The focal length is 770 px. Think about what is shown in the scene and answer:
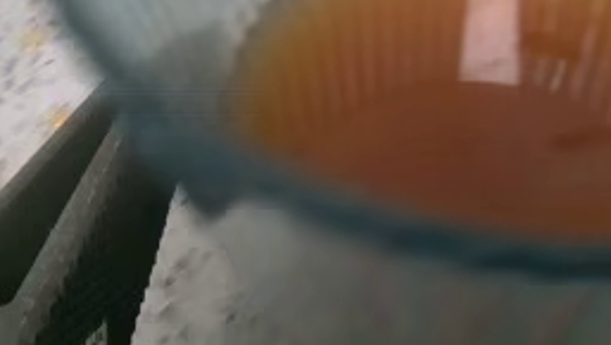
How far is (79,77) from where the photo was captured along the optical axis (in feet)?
0.604

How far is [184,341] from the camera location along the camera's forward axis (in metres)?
0.145

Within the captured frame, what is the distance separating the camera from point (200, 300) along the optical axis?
0.148 metres

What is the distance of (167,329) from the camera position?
5.76 inches

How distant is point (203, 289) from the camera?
0.149m

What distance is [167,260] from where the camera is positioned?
0.153 metres

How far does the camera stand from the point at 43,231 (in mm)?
92

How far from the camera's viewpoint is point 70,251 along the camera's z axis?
8.7cm

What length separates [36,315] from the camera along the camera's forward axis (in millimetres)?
80
